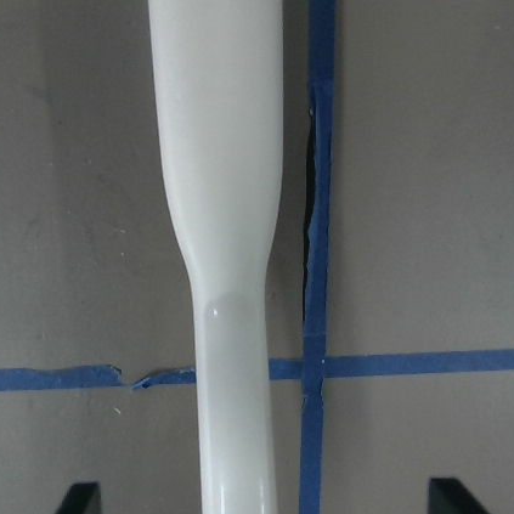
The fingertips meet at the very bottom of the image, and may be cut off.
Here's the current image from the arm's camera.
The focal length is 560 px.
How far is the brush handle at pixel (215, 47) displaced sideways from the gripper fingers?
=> 1.3 cm to the left to line up with the brush handle at pixel (215, 47).
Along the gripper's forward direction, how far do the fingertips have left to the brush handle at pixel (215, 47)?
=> 1.3 cm ahead.
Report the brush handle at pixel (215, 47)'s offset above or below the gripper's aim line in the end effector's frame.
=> The TCP, moving up or down in the gripper's own frame to center on the brush handle at pixel (215, 47), needs to go 12.8 cm up.
